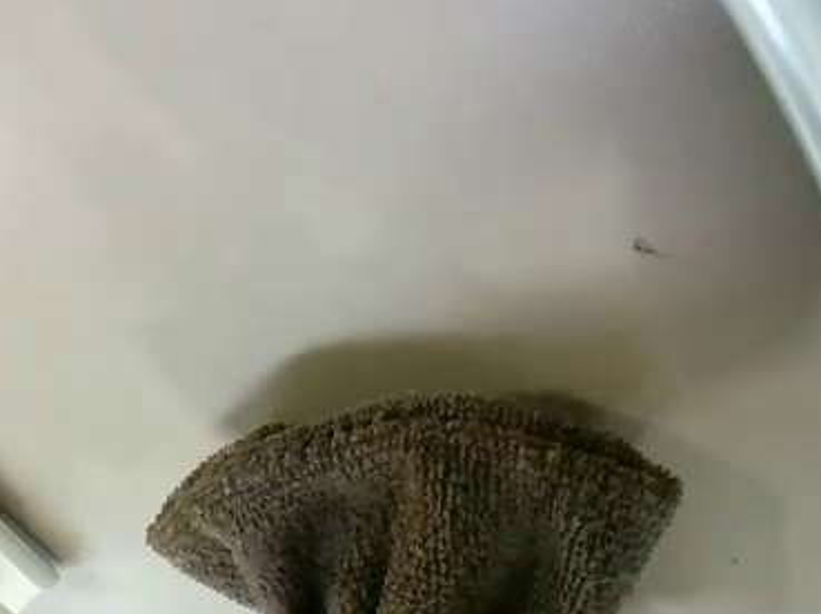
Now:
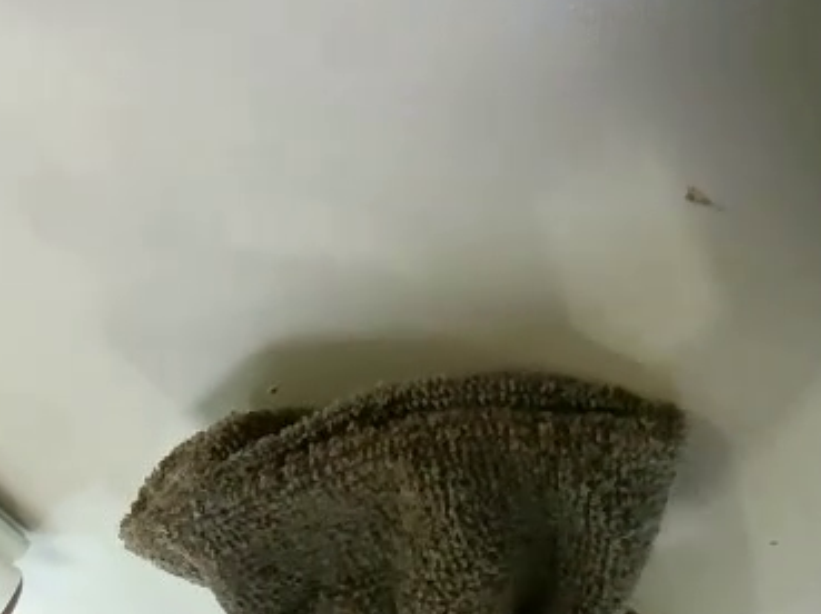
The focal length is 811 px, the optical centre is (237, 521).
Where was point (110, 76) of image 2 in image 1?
[158, 121]
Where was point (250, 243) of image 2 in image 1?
[278, 274]
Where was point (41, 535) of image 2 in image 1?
[71, 564]
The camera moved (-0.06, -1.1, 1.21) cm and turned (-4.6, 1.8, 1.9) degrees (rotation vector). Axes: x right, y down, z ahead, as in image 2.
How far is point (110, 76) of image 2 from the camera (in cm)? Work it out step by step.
Match in image 1: (158, 121)
Lens distortion: too large to triangulate
Estimated depth ≈ 10.7 cm
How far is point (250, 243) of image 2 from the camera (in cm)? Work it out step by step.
Match in image 1: (278, 274)
Lens distortion: too large to triangulate
Estimated depth ≈ 12.3 cm
